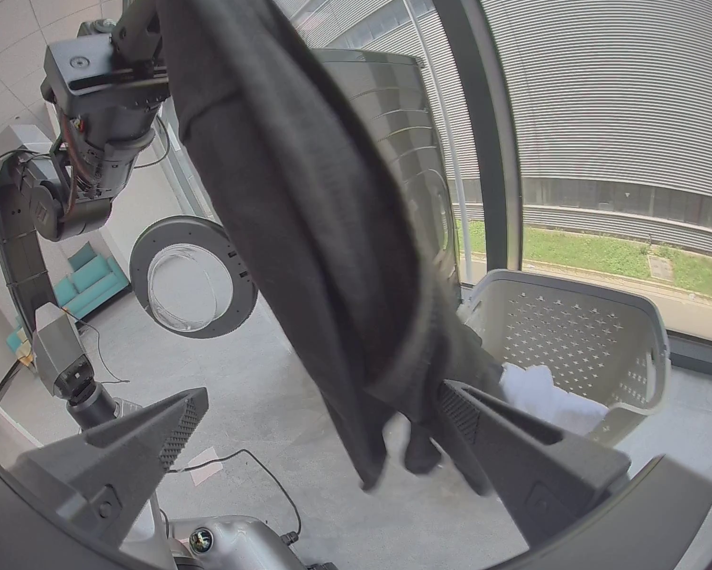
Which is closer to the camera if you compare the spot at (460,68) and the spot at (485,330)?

The spot at (460,68)

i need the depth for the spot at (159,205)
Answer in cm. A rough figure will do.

324 cm

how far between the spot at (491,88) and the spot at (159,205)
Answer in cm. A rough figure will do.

468 cm

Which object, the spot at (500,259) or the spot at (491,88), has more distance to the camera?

The spot at (500,259)

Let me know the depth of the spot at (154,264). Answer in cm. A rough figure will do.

65 cm

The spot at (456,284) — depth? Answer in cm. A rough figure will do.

75 cm

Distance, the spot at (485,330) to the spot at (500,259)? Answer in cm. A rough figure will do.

20 cm

